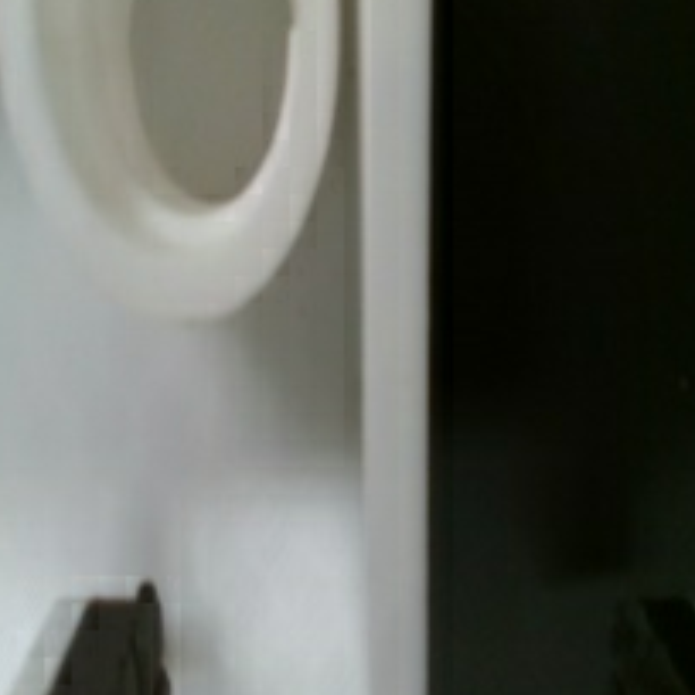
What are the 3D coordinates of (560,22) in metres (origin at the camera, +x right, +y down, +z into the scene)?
(0.033, -0.028, 0.084)

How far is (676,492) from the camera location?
95 millimetres

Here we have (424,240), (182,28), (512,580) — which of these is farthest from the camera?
(512,580)

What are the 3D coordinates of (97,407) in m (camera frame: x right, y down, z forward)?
(-0.040, 0.005, 0.086)

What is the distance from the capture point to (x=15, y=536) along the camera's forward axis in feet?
0.294

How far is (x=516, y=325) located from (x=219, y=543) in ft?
0.176

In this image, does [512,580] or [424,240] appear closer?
[424,240]

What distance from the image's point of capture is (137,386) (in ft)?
0.279

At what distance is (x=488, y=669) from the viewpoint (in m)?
0.099

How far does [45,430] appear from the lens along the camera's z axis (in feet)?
0.285

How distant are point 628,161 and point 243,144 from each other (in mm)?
61

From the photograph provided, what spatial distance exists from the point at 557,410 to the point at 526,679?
0.098 feet

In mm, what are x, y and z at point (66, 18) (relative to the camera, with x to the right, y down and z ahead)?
(-30, -20, 58)

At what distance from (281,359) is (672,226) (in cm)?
6.5

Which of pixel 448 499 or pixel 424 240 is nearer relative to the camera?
pixel 424 240

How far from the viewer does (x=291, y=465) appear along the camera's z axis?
87 mm

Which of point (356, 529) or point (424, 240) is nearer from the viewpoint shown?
point (424, 240)

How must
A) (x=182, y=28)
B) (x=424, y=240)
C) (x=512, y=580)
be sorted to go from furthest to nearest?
(x=512, y=580), (x=182, y=28), (x=424, y=240)

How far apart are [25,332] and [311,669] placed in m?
0.055

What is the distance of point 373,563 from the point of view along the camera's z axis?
0.198 feet

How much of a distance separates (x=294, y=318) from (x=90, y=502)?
38mm

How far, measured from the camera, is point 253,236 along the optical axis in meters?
0.056

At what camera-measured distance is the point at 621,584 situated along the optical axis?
3.85 inches
